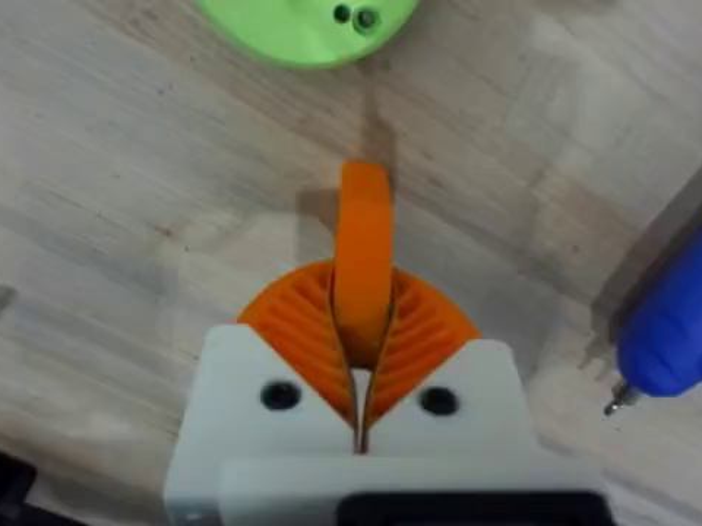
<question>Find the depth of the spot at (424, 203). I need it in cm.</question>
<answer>roughly 24.4 centimeters</answer>
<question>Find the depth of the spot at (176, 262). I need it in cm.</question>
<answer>roughly 26.0 centimeters</answer>
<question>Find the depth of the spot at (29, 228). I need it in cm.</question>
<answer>roughly 25.4 centimeters</answer>
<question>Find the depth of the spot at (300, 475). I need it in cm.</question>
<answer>roughly 10.7 centimeters</answer>
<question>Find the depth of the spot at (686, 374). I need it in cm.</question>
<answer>roughly 23.2 centimeters</answer>
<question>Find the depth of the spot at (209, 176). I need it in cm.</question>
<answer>roughly 24.0 centimeters</answer>
